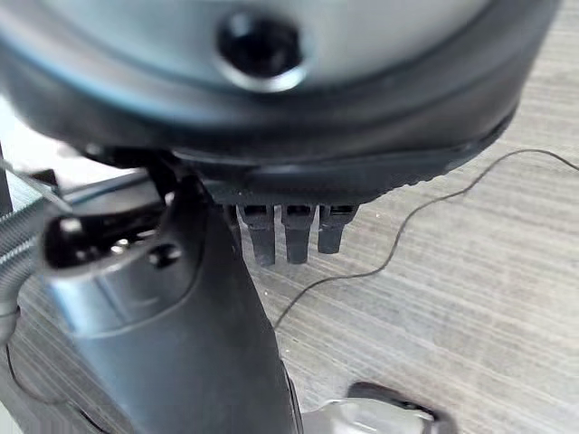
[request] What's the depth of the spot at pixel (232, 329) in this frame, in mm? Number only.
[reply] 71
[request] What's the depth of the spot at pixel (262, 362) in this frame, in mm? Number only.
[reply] 84
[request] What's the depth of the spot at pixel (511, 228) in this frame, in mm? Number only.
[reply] 576
